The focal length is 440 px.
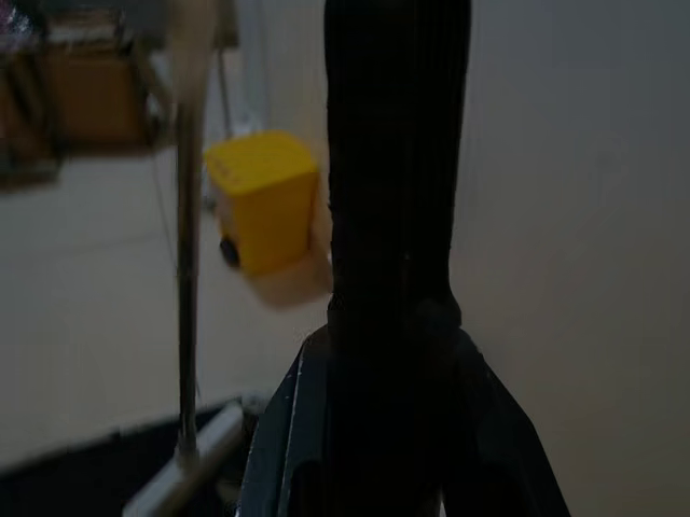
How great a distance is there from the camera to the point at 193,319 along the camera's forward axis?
0.403m

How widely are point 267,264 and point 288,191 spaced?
0.633ft

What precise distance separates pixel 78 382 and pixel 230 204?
44.0 centimetres

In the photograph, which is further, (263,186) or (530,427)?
(263,186)

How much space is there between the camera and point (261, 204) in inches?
34.92

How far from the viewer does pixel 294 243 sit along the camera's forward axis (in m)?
1.012

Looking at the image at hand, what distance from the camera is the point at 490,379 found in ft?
0.245

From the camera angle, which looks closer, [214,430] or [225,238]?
[214,430]

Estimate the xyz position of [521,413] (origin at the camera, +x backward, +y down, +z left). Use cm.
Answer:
(-7.1, 2.6, -2.9)

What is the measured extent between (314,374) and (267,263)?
3.092 ft

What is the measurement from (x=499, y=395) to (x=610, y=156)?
0.322 meters

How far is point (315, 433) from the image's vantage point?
6.5cm

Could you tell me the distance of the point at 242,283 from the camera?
0.999 metres

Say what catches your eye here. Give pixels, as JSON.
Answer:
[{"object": "long black handle", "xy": [392, 215]}]

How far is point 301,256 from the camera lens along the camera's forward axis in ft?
3.459

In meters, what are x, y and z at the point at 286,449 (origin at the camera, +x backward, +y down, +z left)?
(-0.064, 0.029, 0.009)

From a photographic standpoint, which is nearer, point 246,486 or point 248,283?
point 246,486

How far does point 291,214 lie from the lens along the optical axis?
0.953 metres
